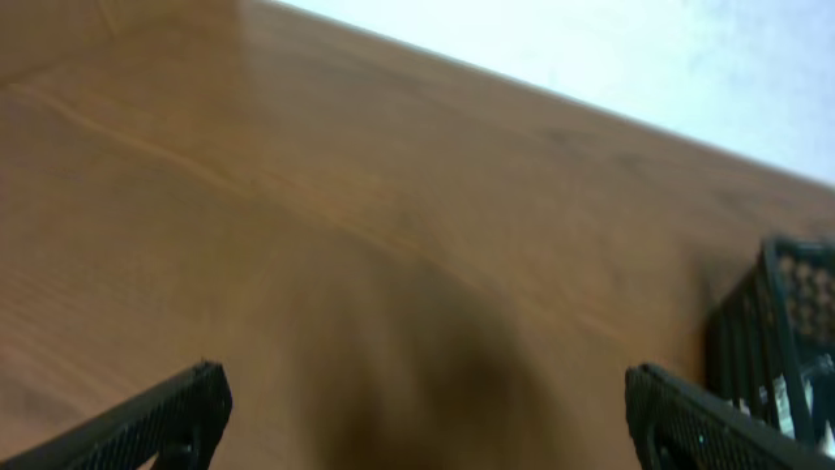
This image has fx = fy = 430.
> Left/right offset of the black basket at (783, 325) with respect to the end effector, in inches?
Roughly 8.6 in to the right for the black basket at (783, 325).
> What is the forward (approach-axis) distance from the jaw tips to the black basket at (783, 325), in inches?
That'd be 5.2 in.
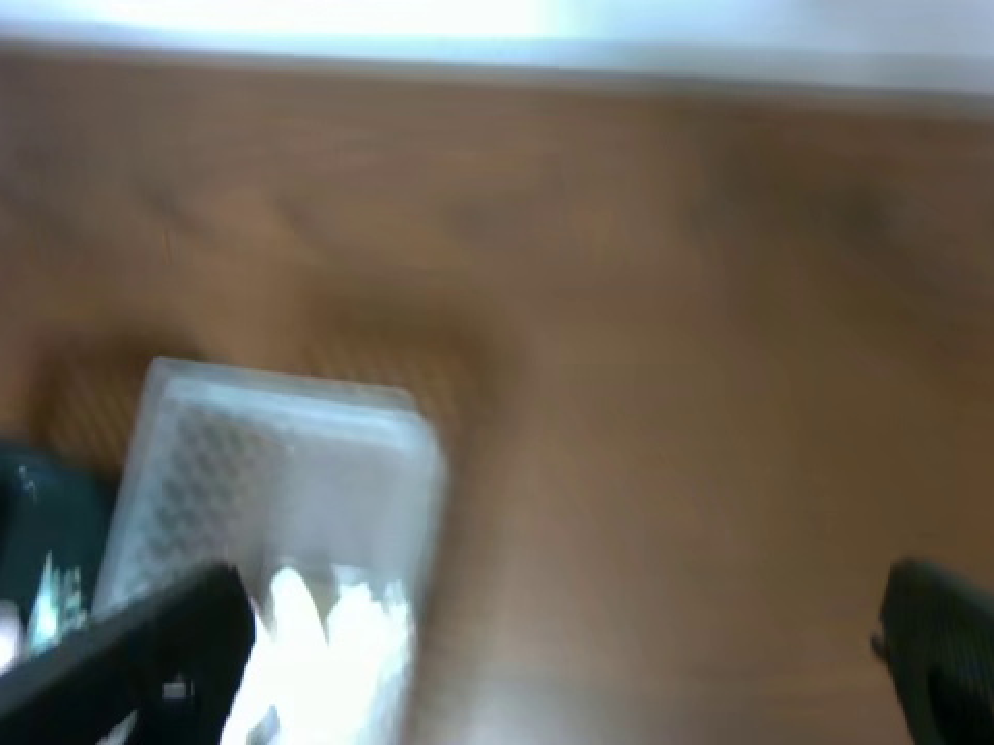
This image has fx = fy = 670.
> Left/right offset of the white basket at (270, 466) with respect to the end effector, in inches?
Roughly 6.4 in to the left for the white basket at (270, 466).
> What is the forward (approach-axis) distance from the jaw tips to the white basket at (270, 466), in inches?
That'd be 9.9 in.
